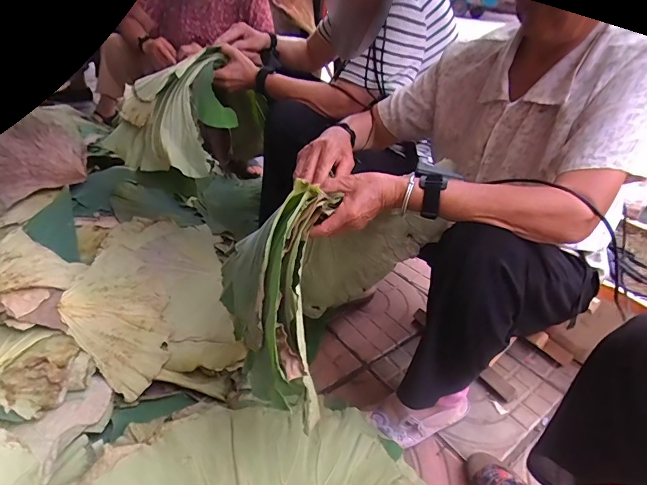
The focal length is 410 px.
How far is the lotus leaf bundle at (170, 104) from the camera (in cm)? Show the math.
Edges: (117, 124), (238, 123)
True span ~ 27.0 cm
Span in the image = sqrt((238 - 117)**2 + (124 - 123)**2) = 121 px
Depth = focal length * true span / span in the image = 410 * 27.0 / 121 = 91.5 cm
